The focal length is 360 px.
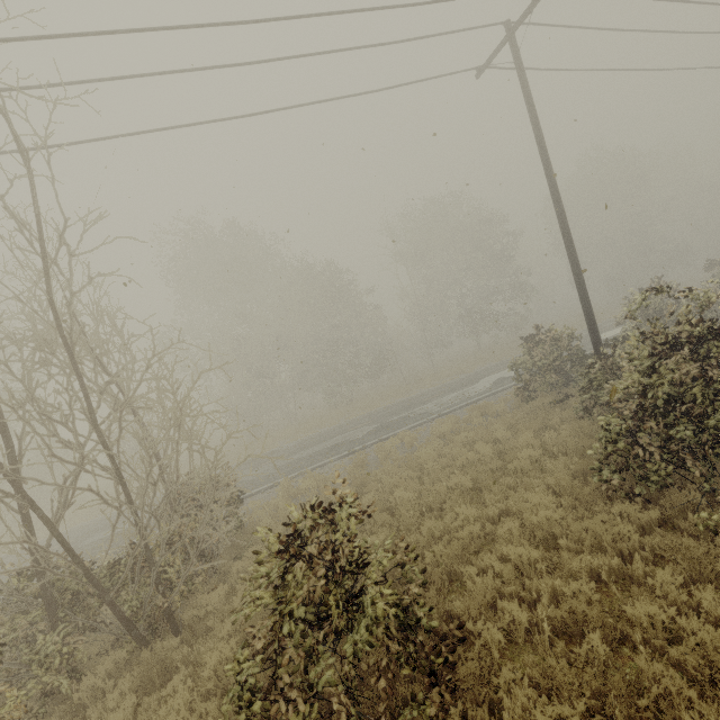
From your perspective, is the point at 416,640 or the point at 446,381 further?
the point at 446,381

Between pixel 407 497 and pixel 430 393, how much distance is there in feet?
46.1

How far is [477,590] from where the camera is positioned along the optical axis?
5.91 meters

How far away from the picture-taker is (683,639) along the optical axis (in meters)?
4.43

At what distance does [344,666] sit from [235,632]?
4.11 metres

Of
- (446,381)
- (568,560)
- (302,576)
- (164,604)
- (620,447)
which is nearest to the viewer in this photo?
(302,576)

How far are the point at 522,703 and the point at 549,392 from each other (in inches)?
539

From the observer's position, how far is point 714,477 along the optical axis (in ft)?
23.1

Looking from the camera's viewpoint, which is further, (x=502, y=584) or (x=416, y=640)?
(x=502, y=584)

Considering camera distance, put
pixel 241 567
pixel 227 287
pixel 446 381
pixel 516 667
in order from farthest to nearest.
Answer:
1. pixel 227 287
2. pixel 446 381
3. pixel 241 567
4. pixel 516 667

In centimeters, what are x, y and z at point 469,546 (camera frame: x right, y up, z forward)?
(226, -384, 743)

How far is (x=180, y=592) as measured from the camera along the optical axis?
774 centimetres

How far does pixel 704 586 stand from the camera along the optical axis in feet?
16.3

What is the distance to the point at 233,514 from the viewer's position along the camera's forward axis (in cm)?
1084

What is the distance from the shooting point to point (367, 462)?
13.7 meters

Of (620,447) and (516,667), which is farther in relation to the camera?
(620,447)

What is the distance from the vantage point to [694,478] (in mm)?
7207

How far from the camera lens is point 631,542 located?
5.95m

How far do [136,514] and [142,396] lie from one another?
3.19 meters

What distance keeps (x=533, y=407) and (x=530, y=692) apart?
11277 mm

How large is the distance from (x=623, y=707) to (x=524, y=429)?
8336mm
